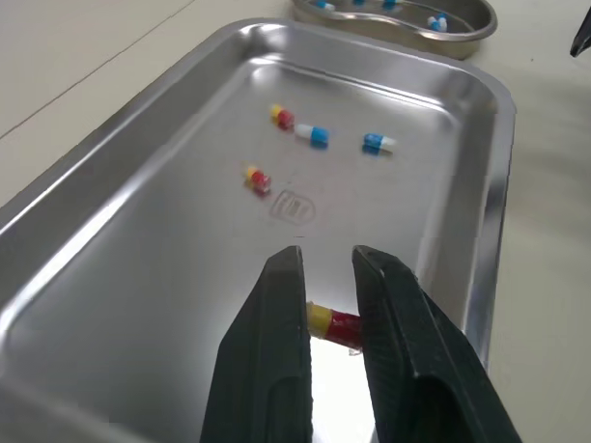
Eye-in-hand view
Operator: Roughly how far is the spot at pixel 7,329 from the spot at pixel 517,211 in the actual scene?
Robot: 25.7 centimeters.
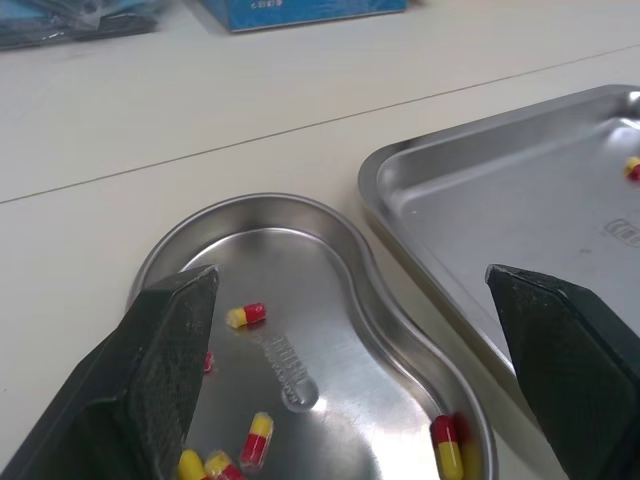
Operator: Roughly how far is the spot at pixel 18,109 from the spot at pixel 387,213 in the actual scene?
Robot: 29.2 centimeters.
